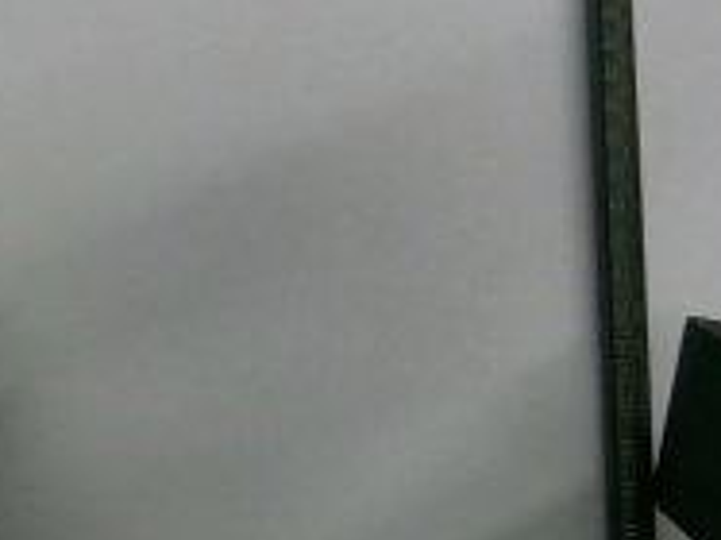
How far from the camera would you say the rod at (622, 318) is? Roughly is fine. 0.12m.
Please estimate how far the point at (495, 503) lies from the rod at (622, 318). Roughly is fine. 0.03m.
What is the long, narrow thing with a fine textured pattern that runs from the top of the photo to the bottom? It looks like a thin rod or strip.
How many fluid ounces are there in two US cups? There are 16 US fluid ounces in two US cups.
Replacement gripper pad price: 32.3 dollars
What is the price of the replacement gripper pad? The replacement gripper pad costs 32.3 dollars.
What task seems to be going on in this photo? Unclear, possibly handling a rod
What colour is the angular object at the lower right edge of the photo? The angular object at the lower right edge is black.
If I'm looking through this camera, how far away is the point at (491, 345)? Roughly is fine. 0.11m.
